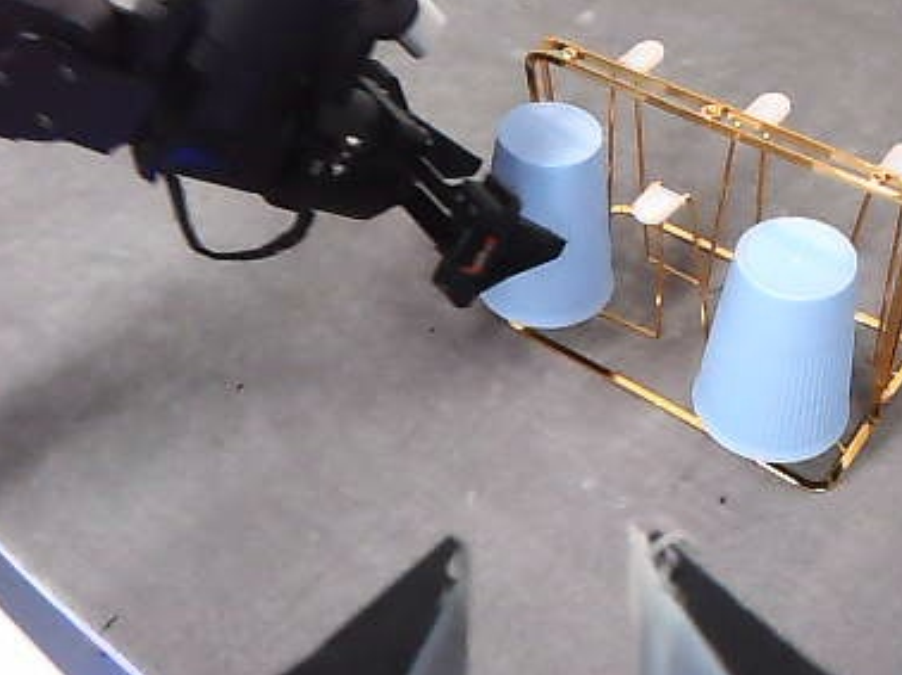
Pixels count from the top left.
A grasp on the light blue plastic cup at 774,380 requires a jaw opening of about 6.8 centimeters.
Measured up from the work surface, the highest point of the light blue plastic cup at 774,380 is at 14.6 centimeters.
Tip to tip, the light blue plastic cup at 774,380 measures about 12.2 centimeters.
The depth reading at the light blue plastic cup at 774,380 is 50.5 centimeters.
